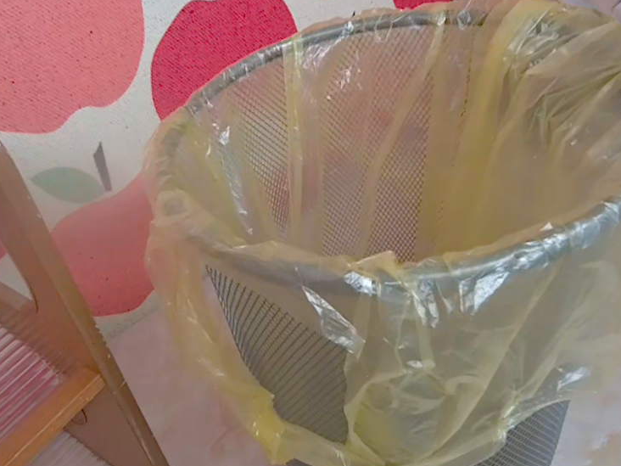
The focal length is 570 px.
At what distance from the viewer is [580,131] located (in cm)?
26.7

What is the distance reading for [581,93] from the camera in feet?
0.900

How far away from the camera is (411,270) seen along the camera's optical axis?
18.3cm

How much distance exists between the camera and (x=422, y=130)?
15.28 inches

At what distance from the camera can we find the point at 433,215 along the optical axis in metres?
0.416

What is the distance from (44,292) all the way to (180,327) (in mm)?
89

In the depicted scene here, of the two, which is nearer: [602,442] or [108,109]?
[602,442]

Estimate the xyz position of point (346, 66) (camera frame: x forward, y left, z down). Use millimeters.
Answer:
(371, -22, -100)

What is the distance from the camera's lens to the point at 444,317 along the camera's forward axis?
18.4 cm

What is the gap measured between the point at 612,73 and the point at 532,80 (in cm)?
4.1

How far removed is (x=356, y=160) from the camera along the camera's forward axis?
1.325 ft

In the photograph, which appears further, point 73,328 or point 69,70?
point 69,70

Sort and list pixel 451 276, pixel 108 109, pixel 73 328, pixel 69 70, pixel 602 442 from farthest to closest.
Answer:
pixel 108 109, pixel 69 70, pixel 602 442, pixel 73 328, pixel 451 276

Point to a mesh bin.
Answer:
(375,266)

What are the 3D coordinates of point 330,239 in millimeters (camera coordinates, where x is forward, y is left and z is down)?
(422, -14, 5)

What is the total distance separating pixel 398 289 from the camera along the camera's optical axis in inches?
7.13

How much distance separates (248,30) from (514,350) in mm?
489

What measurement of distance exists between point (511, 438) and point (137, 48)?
443 mm
